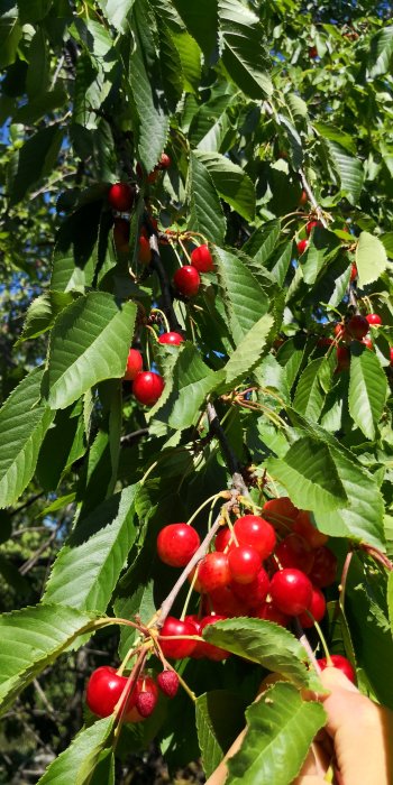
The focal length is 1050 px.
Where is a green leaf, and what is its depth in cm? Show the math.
Pixel: (94, 555)
Edge pixels: (66, 605), (135, 486)
Span in the image = √((135 − 66)² + (605 − 486)²) = 138 px
Actual span ≈ 6.7 cm
Distance from the camera = focal length × actual span / span in the image = 1050 × 6.7 / 138 = 51.0 cm
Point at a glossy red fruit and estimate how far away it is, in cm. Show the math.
Pixel: (104, 690)
Edge pixels: (98, 716), (110, 667)
Span in the image = √((110 − 98)² + (716 − 667)²) = 50 px
Actual span ≈ 2.0 cm
Distance from the camera = focal length × actual span / span in the image = 1050 × 2.0 / 50 = 42.0 cm
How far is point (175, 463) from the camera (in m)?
0.536
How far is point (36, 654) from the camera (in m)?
0.408
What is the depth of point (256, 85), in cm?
60.6
